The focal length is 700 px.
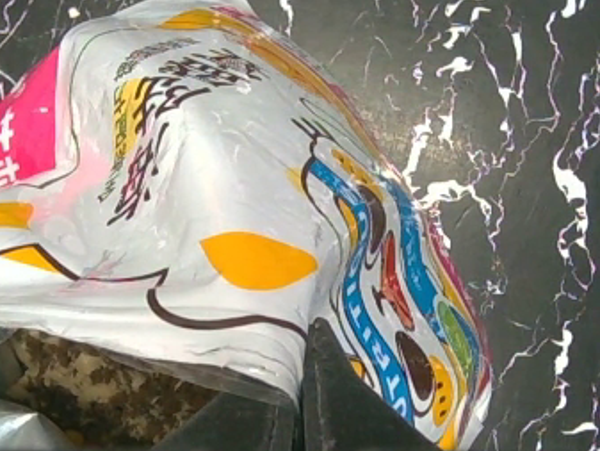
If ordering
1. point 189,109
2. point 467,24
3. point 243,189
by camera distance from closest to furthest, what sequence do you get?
point 243,189
point 189,109
point 467,24

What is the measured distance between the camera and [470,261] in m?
0.443

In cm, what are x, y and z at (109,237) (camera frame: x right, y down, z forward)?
(-3.9, 0.3, 14.4)

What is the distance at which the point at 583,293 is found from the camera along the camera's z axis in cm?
44.5

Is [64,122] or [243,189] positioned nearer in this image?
[243,189]

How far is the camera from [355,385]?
10.3 cm

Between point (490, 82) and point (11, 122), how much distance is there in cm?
32.0

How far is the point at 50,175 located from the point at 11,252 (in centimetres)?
3.7

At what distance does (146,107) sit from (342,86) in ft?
0.914

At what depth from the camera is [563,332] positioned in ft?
1.465

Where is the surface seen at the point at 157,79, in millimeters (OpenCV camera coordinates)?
(-36, -37, 179)

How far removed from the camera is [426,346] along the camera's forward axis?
0.645 feet

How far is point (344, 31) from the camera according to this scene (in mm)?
433

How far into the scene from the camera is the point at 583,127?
44.0cm

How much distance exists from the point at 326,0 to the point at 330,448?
38.8 cm

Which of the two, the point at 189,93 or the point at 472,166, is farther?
the point at 472,166

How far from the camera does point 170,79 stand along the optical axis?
17.9 cm

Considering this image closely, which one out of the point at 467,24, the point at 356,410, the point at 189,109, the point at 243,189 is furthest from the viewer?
the point at 467,24

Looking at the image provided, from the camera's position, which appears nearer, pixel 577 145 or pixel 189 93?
pixel 189 93

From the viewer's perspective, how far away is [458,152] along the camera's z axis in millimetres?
439

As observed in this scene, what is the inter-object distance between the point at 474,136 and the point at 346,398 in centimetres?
36.5

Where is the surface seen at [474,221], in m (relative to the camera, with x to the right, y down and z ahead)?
(0.111, -0.002, 0.441)
